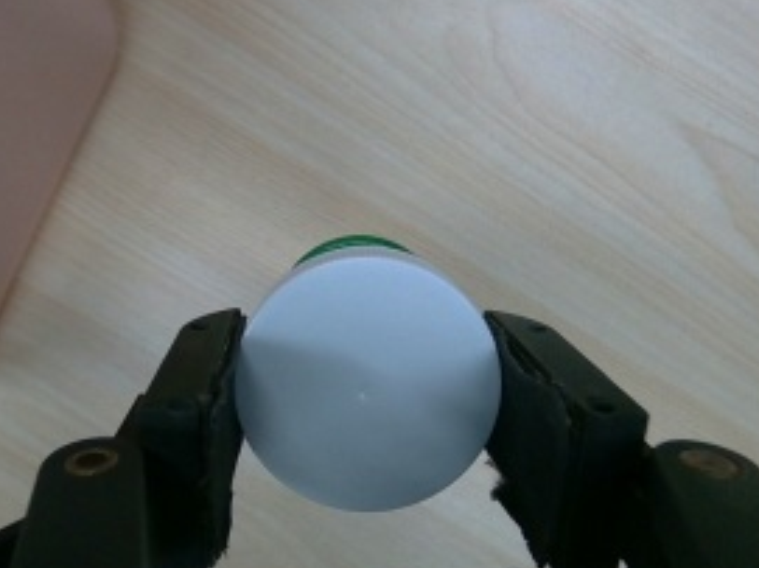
- the white-capped bottle width across (mm): 39
